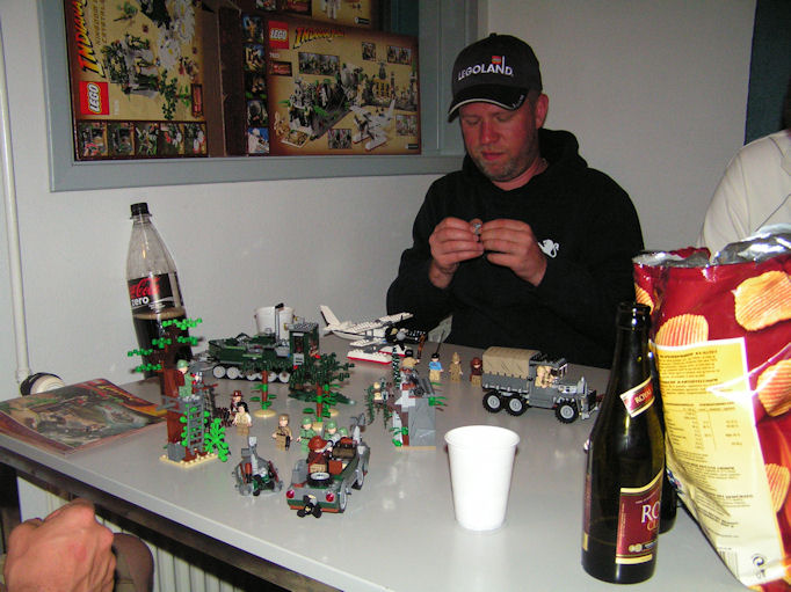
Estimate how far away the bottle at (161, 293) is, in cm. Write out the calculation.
Edges: (130, 206), (159, 362)
Real span ≈ 26.5 cm
Apparent span = sqrt((159 - 130)^2 + (362 - 206)^2) = 159 px
Focal length ≈ 870 px
Distance from the camera = focal length * real span / apparent span = 870 * 26.5 / 159 = 145.0 cm
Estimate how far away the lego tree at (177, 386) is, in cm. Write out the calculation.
Edges: (157, 312), (193, 464)
Real span ≈ 17.9 cm
Apparent span = sqrt((193 - 157)^2 + (464 - 312)^2) = 156 px
Distance from the camera = focal length * real span / apparent span = 870 * 17.9 / 156 = 99.8 cm
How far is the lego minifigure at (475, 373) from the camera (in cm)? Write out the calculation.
Edges: (476, 356), (476, 386)
Real span ≈ 4.5 cm
Apparent span = 386 - 356 = 30 px
Distance from the camera = focal length * real span / apparent span = 870 * 4.5 / 30 = 130.5 cm
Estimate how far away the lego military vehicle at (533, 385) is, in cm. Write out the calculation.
Edges: (481, 379), (600, 396)
Real span ≈ 16.5 cm
Apparent span = sqrt((600 - 481)^2 + (396 - 379)^2) = 120 px
Distance from the camera = focal length * real span / apparent span = 870 * 16.5 / 120 = 119.6 cm
